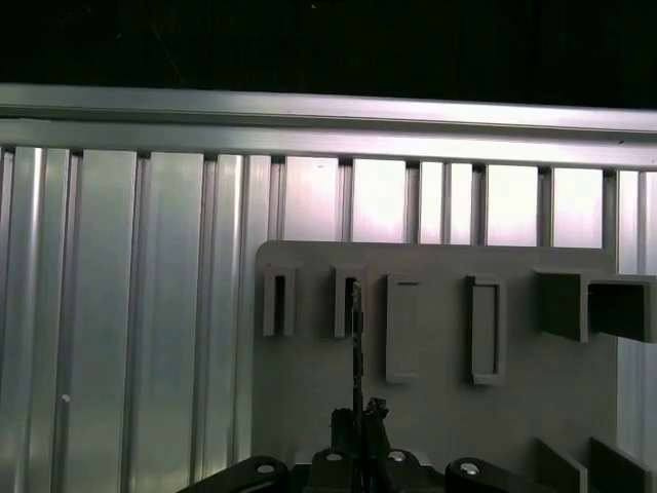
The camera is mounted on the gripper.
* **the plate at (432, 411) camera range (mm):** 228
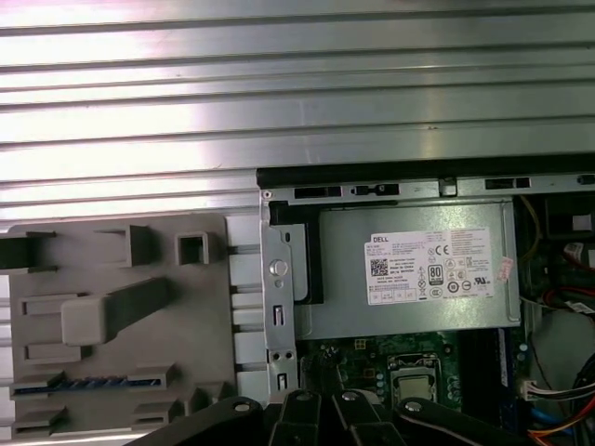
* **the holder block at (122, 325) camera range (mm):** 260
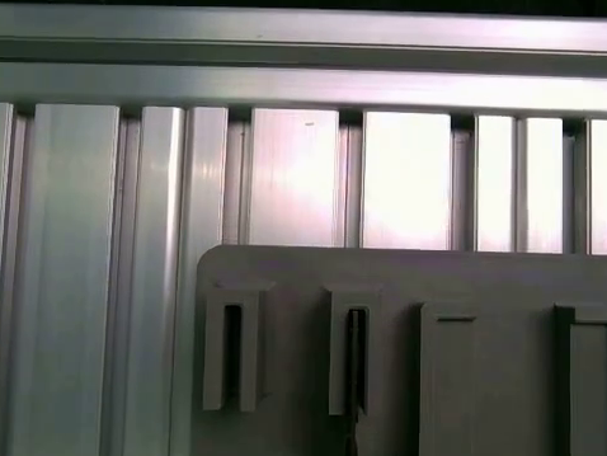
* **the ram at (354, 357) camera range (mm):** 146
